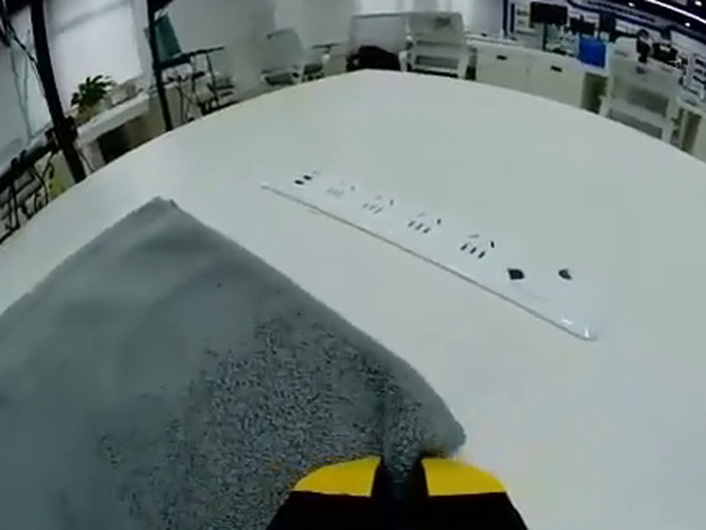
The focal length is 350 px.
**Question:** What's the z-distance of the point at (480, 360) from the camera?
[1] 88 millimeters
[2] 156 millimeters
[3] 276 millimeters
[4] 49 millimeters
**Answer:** 2

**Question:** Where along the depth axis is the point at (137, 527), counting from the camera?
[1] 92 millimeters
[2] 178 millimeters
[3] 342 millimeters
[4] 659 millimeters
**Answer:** 1

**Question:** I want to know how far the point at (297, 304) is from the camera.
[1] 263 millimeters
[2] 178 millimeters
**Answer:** 2

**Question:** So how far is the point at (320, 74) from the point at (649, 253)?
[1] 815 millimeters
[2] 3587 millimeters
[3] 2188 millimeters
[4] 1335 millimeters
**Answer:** 2

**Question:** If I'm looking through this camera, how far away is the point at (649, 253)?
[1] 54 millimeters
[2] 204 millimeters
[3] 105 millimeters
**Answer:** 2

